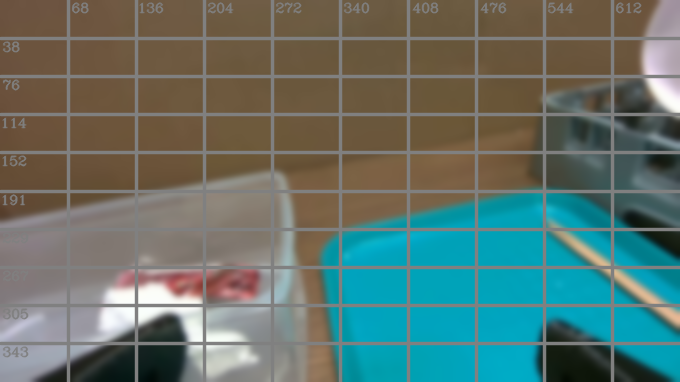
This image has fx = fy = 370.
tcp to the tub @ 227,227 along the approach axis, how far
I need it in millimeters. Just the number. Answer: 244
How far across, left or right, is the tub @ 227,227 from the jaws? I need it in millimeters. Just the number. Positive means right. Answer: -134
